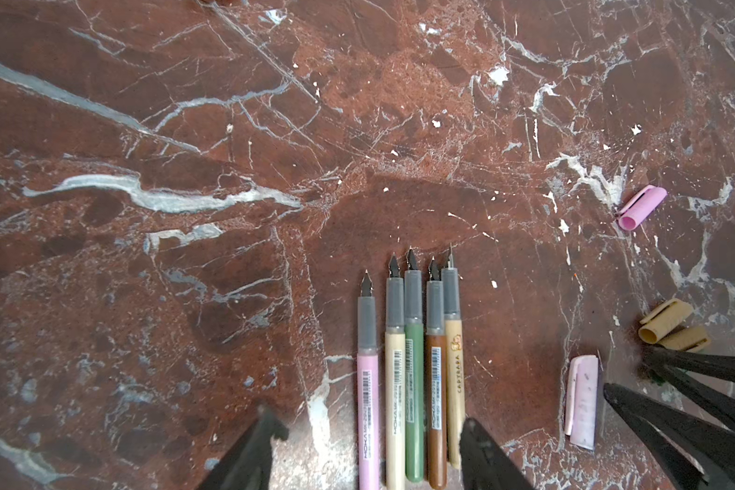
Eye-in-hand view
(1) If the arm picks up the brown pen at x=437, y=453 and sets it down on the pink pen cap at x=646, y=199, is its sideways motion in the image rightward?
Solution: yes
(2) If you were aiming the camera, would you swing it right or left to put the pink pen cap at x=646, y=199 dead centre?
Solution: right
